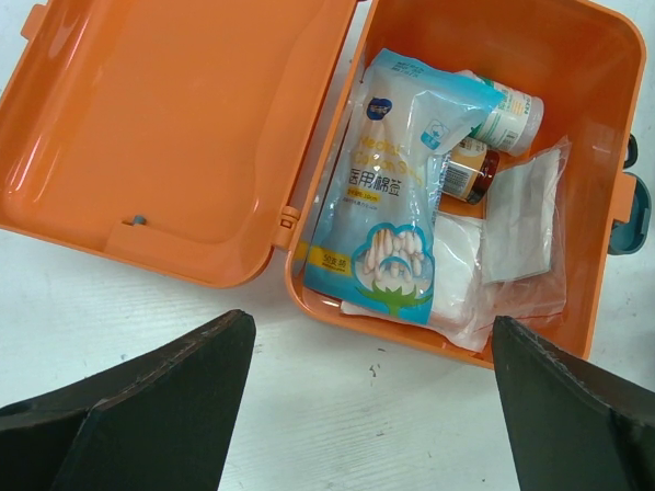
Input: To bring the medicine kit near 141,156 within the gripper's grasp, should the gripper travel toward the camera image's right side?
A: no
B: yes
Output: A
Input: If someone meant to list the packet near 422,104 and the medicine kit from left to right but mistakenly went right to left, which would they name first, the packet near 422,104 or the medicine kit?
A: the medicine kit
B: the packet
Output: B
